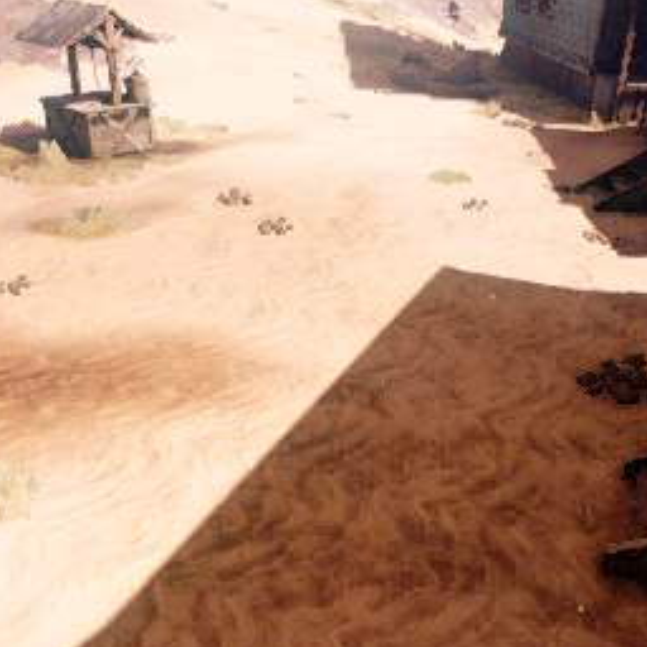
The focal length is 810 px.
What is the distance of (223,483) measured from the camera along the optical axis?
5912 mm

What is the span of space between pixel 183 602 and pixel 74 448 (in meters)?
2.01

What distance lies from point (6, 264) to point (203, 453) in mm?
4691

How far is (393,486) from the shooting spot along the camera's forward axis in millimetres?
5867

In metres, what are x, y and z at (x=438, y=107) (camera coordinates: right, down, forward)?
(2.89, -5.20, 20.32)

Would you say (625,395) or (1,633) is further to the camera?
(625,395)

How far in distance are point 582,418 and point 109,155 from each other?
34.4ft

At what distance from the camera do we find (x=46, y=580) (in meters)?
4.96

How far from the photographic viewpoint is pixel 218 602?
479 centimetres

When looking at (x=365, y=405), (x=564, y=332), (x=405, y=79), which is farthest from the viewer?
(x=405, y=79)

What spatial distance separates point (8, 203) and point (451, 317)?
6953 millimetres

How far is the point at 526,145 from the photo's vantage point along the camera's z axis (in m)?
16.4

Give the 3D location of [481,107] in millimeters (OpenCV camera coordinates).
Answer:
(4005, -5289, 20569)

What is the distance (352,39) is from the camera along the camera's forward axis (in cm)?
2678

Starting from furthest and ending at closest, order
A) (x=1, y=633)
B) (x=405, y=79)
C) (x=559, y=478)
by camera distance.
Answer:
(x=405, y=79) → (x=559, y=478) → (x=1, y=633)

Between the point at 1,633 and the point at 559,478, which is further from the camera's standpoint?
the point at 559,478

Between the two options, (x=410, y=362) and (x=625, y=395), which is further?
(x=410, y=362)

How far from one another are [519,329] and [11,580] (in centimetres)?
544

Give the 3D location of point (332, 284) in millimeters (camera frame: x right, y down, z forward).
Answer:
(130, -411, 9456)

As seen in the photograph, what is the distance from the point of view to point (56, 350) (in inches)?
308

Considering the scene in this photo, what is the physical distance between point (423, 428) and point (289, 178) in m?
7.67

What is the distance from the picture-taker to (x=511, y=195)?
1294 centimetres

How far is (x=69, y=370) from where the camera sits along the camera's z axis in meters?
7.48
